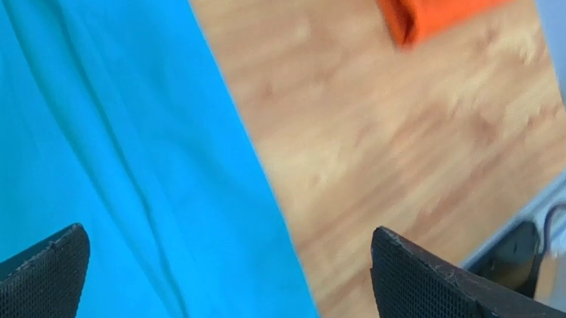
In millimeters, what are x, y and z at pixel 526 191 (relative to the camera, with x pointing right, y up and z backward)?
(291, -40, -624)

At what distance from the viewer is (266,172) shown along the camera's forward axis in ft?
1.38

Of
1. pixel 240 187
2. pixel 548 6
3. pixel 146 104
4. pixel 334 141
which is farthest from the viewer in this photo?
pixel 548 6

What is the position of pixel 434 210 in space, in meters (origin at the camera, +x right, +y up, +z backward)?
(0.157, -0.054, -0.533)

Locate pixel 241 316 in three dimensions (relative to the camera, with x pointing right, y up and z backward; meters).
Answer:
(-0.035, -0.130, -0.400)

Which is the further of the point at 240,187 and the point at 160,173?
the point at 240,187

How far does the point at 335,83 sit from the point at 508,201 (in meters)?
0.28

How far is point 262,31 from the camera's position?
421 mm

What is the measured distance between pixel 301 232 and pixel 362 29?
0.667 feet

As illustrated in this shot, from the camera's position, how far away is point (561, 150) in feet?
2.19

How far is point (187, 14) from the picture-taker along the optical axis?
0.38 m

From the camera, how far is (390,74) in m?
0.50

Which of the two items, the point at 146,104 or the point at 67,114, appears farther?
the point at 146,104

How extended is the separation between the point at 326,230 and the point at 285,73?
0.480ft

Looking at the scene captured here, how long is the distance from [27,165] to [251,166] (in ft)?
0.57

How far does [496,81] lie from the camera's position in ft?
1.96

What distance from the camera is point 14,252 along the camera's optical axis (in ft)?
1.00

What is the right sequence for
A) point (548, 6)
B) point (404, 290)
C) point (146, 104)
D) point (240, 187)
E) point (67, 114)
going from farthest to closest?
point (548, 6) → point (240, 187) → point (146, 104) → point (67, 114) → point (404, 290)

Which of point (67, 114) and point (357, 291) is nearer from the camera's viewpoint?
point (67, 114)

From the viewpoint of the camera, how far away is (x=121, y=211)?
0.35 meters

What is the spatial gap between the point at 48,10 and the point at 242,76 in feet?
0.51

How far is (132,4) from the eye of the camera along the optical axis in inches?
14.06

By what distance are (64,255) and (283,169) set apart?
1.028 feet
